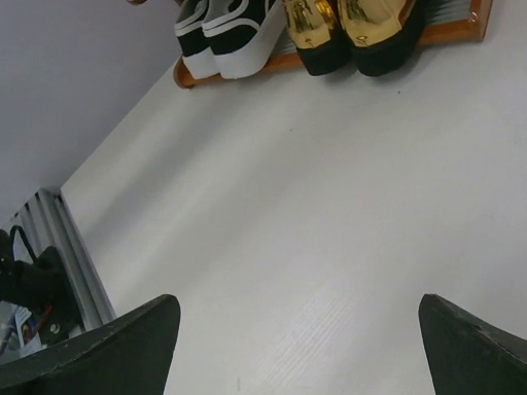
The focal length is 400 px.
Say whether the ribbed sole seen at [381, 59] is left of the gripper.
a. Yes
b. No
b.
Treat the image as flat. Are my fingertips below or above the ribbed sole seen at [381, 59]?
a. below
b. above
a.
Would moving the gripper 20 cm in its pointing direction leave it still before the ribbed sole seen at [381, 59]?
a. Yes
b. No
a.
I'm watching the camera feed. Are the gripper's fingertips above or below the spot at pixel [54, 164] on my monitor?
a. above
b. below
b.
